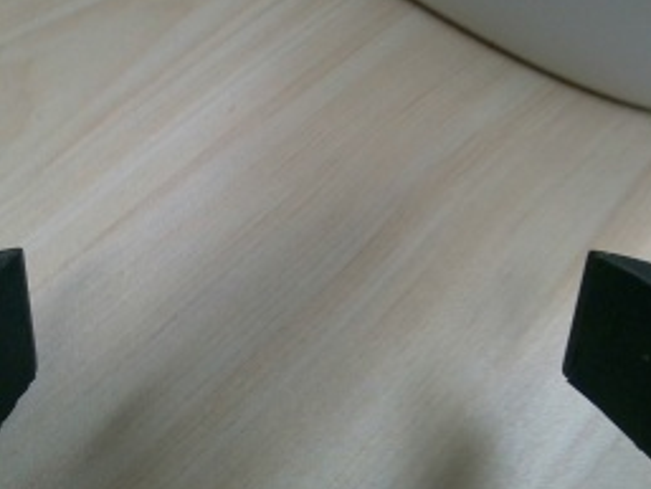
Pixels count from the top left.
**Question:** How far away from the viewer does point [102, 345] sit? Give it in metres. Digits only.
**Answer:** 0.119

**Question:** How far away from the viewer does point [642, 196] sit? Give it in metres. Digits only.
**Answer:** 0.157

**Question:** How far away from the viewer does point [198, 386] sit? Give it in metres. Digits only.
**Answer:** 0.118

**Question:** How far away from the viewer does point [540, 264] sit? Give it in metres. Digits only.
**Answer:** 0.143

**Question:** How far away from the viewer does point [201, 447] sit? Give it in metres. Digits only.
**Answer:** 0.113

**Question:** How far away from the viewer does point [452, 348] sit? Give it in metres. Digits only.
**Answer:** 0.131

